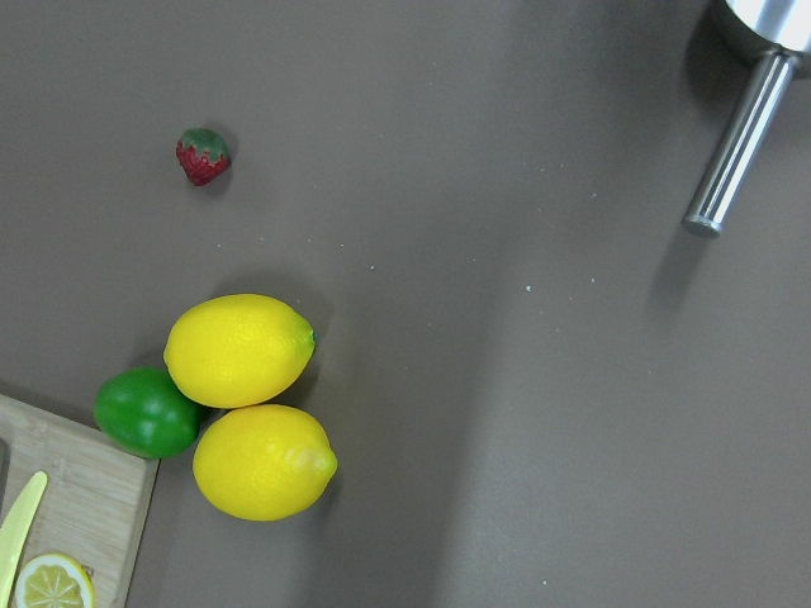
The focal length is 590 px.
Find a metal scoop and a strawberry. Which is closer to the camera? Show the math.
Metal scoop: at (767, 32), depth ≈ 28.2 cm
Strawberry: at (200, 151), depth ≈ 36.4 cm
Comparison: 28.2 < 36.4
Closer to the camera: metal scoop
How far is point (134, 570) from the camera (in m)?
0.40
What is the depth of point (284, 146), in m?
0.38
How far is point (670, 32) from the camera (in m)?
0.34
